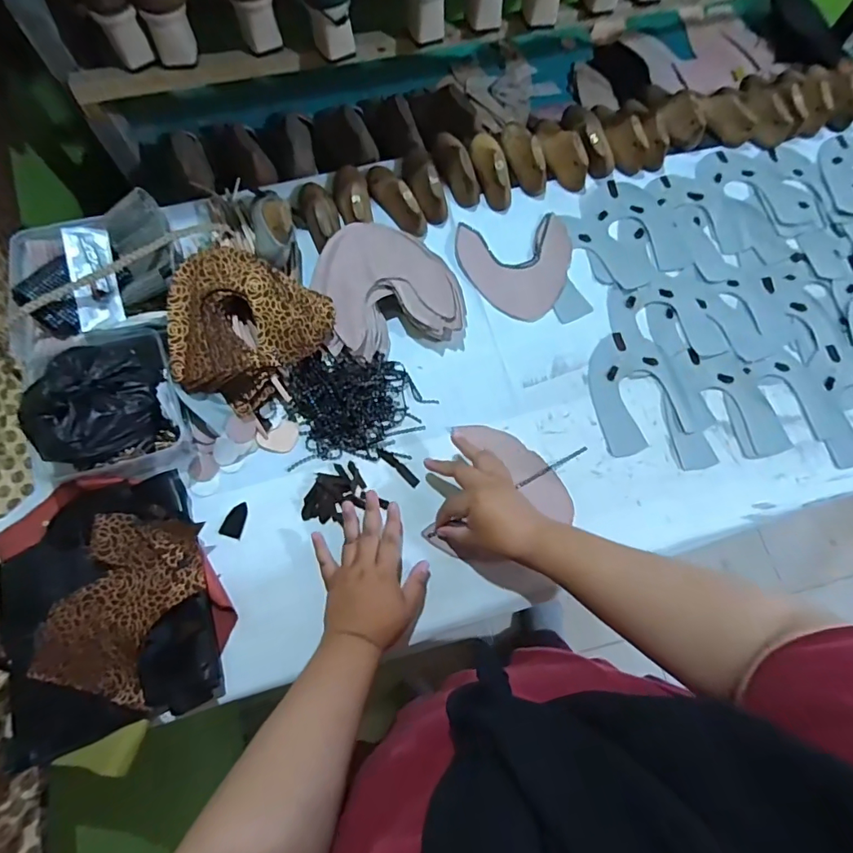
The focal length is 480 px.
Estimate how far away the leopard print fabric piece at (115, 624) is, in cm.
51.7
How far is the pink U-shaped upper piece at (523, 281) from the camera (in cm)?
70.3
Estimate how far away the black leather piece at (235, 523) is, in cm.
58.0
